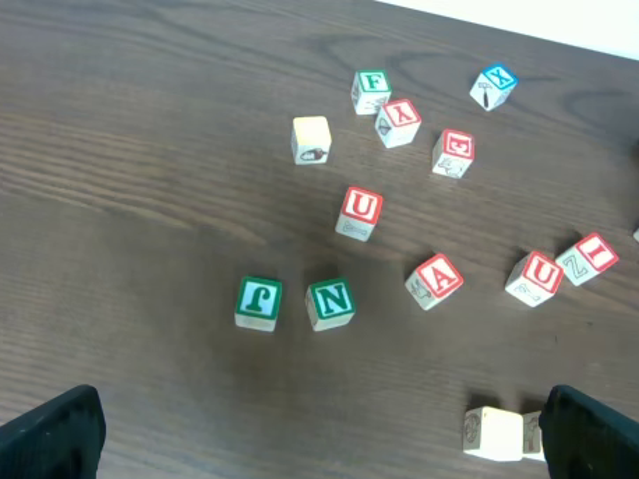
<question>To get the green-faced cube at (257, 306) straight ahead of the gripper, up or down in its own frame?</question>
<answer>down</answer>
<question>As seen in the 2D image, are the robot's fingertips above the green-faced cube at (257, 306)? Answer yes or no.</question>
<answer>no</answer>
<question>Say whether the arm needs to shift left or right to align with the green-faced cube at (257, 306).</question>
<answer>left</answer>
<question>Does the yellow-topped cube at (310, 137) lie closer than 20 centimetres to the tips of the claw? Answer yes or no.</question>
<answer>no</answer>
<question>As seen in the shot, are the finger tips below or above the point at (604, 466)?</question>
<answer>above</answer>
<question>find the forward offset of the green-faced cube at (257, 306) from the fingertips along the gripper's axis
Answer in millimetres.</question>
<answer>205 millimetres</answer>
